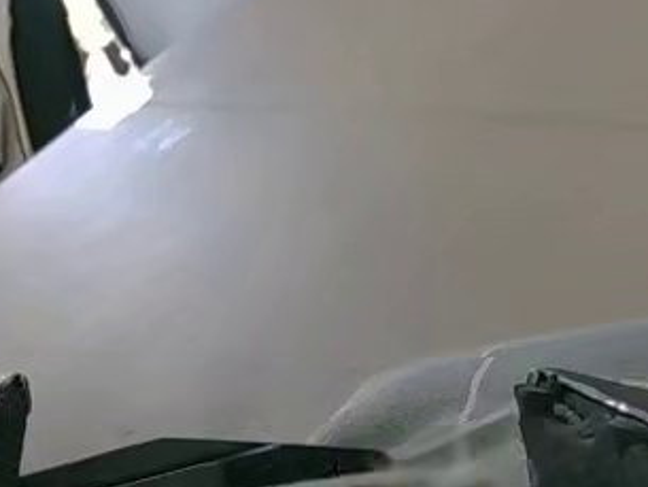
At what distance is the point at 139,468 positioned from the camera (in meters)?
0.11

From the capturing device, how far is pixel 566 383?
0.10m

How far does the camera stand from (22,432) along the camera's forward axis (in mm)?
91

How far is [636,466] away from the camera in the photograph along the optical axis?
0.08 meters

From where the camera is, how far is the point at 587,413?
0.09 metres

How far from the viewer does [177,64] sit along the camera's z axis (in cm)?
62.5
